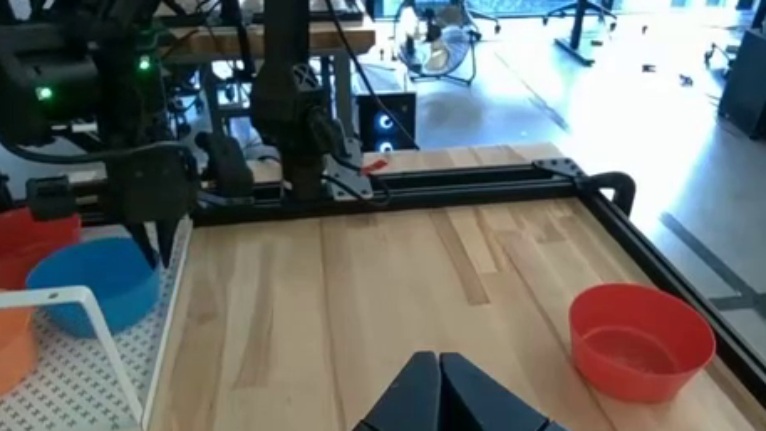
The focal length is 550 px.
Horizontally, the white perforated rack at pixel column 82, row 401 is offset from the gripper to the left.
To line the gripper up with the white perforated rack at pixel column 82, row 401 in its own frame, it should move 27.3 cm left and 19.1 cm down.
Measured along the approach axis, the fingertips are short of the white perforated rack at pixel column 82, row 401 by 29.3 cm.
